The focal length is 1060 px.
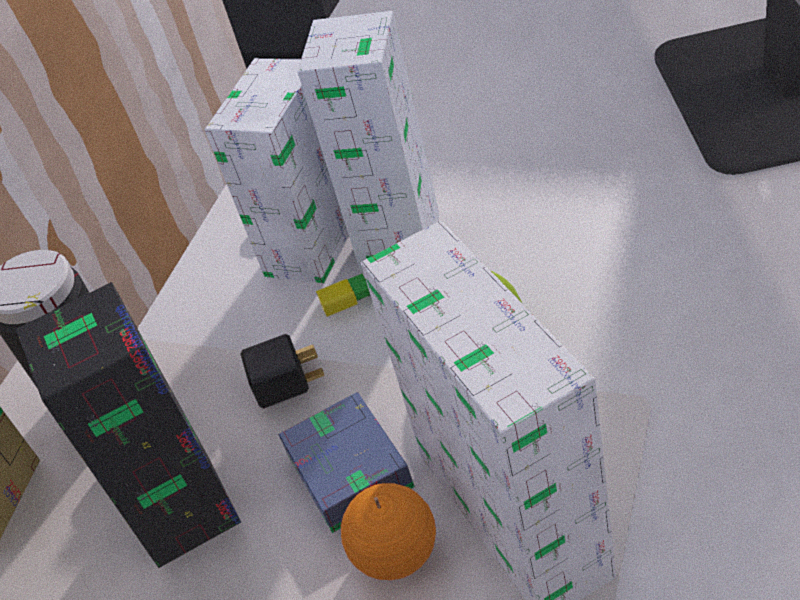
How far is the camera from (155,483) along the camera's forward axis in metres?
0.721

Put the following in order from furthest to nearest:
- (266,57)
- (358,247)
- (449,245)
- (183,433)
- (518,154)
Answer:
(266,57) > (518,154) > (358,247) > (183,433) > (449,245)

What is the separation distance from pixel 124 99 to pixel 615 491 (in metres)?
1.011

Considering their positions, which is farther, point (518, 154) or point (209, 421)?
point (518, 154)

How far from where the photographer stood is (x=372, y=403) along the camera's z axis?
843 millimetres

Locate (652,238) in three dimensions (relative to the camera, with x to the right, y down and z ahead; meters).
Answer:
(0.217, -0.053, 0.912)

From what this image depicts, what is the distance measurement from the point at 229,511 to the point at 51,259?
0.239 metres

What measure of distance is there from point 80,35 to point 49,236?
0.880 feet

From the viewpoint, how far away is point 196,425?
34.01 inches

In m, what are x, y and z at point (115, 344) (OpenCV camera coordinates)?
(-0.176, 0.028, 0.656)

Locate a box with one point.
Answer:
(127, 423)

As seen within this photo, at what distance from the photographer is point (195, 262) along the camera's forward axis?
1011mm

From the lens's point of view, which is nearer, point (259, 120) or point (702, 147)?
point (259, 120)

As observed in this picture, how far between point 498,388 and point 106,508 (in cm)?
40.0

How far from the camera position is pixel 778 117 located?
3.195ft

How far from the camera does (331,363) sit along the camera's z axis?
882 mm

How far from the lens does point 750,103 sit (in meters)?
0.996

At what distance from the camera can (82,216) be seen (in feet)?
4.677
